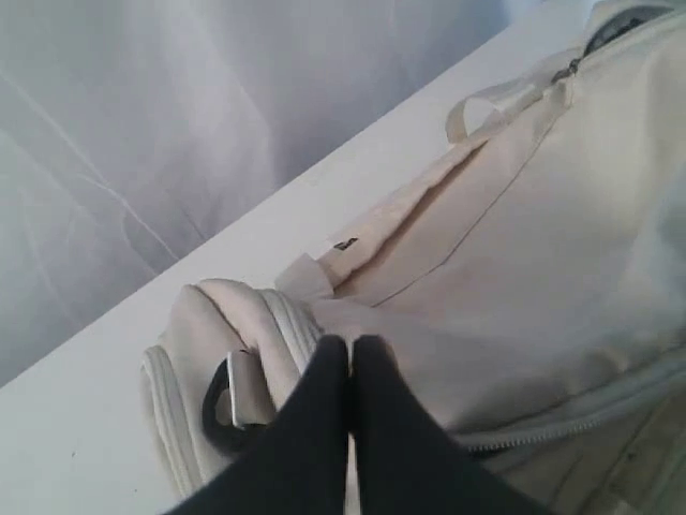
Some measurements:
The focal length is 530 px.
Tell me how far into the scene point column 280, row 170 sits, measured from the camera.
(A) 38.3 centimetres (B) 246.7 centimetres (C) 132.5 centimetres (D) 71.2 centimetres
(D) 71.2 centimetres
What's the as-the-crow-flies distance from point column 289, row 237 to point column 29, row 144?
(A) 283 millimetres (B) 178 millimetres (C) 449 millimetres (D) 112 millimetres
(A) 283 millimetres
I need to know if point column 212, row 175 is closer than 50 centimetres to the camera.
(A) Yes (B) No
(B) No
